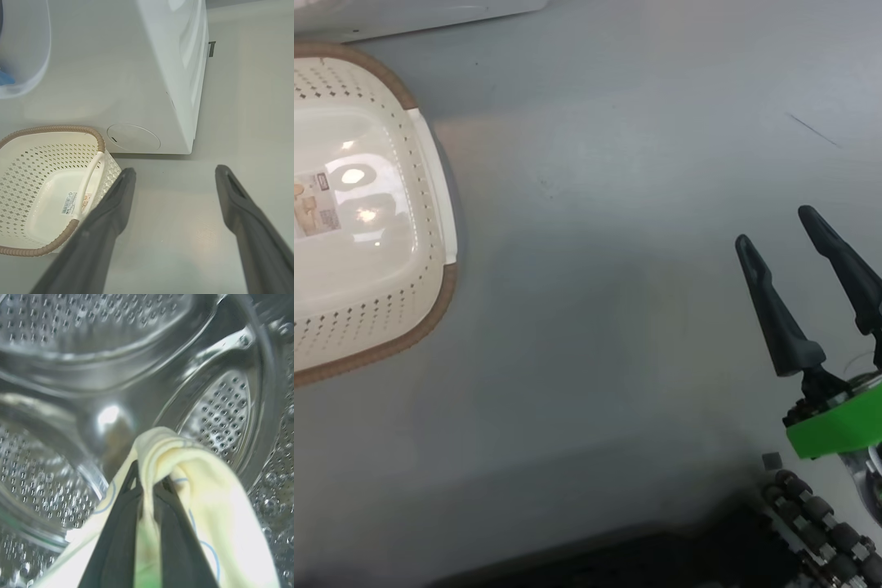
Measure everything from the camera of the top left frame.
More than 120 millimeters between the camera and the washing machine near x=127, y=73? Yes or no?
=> yes
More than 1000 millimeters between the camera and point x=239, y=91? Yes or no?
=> no
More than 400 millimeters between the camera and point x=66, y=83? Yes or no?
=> no
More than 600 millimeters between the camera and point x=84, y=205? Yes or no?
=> no
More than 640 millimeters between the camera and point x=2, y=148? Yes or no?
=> no
